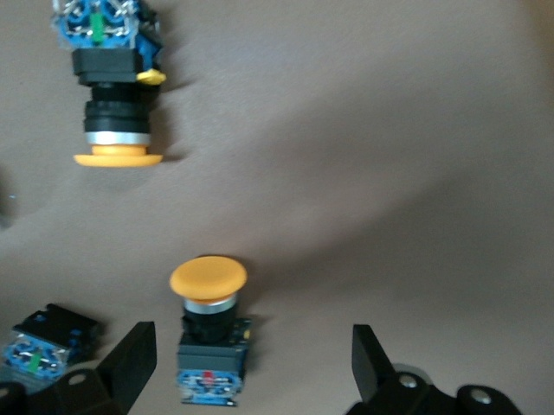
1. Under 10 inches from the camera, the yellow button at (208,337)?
yes
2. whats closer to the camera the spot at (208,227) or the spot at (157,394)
spot at (208,227)
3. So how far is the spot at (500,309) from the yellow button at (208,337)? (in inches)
6.5
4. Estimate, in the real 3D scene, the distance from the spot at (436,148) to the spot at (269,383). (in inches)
6.9
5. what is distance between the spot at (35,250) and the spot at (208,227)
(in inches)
4.3
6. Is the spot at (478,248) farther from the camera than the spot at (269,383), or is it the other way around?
spot at (269,383)
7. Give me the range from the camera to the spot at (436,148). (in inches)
6.9
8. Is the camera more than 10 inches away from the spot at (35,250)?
no
